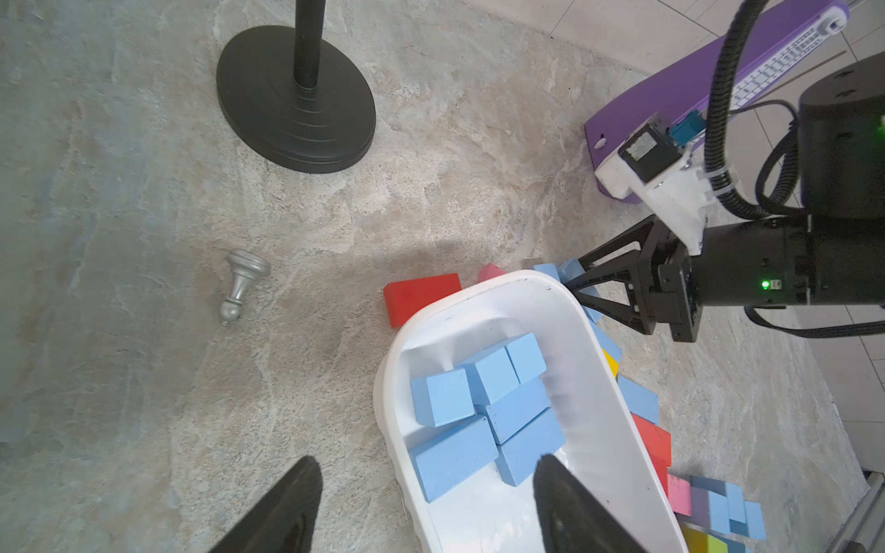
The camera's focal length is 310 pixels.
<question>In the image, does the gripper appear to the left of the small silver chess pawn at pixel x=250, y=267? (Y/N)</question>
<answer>N</answer>
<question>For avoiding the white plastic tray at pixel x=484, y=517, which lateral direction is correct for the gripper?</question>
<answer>Left</answer>
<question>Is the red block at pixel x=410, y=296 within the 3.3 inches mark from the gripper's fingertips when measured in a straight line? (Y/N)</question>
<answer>N</answer>
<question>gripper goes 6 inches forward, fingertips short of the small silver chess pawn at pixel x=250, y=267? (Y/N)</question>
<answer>N</answer>
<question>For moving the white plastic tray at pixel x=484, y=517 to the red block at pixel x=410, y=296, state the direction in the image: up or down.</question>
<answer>Up</answer>
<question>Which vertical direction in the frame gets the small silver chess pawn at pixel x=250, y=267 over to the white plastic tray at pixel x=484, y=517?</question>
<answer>Down</answer>
